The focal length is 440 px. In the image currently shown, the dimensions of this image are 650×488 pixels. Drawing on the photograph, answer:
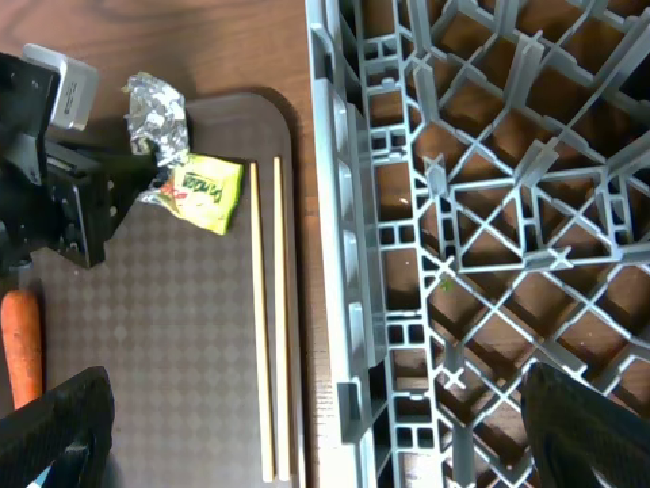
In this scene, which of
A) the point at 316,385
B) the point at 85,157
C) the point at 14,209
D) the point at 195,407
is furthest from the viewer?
the point at 195,407

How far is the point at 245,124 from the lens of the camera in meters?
0.353

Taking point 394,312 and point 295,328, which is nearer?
point 394,312

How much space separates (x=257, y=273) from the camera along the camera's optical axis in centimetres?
33.6

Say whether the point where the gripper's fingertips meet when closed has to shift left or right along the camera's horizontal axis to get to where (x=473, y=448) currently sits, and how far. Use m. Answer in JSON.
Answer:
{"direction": "right", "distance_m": 0.092}

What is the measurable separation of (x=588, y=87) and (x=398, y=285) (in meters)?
0.176

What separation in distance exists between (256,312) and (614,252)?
0.240 meters

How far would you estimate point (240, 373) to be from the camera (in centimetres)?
33.9

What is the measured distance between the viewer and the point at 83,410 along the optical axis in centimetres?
8.0

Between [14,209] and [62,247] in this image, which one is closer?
[14,209]

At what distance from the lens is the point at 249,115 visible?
0.351 m

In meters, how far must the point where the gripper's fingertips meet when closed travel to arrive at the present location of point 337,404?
0.133

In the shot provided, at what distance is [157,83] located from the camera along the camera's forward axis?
14.18 inches

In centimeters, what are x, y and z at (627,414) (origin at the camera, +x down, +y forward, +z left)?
(2.6, 6.8, -4.7)

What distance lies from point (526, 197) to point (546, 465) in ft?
0.740

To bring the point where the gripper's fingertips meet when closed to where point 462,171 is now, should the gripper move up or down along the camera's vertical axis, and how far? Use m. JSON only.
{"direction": "up", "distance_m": 0.083}

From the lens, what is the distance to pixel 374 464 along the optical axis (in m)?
0.245

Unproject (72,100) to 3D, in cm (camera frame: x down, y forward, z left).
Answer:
(-8.6, 26.2, 15.3)

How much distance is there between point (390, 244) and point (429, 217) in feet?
0.105

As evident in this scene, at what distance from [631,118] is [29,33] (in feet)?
1.754

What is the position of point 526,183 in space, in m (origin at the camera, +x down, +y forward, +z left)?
(-0.036, 0.265, -0.121)

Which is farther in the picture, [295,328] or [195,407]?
[195,407]

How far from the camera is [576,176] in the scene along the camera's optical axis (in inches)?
10.78

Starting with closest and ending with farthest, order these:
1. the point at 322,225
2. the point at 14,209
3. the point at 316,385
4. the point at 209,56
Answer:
the point at 322,225
the point at 14,209
the point at 316,385
the point at 209,56

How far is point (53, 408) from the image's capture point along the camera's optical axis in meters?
0.072

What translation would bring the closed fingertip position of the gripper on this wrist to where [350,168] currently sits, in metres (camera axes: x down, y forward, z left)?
(-0.079, 0.165, -0.016)

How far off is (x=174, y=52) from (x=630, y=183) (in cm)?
36.4
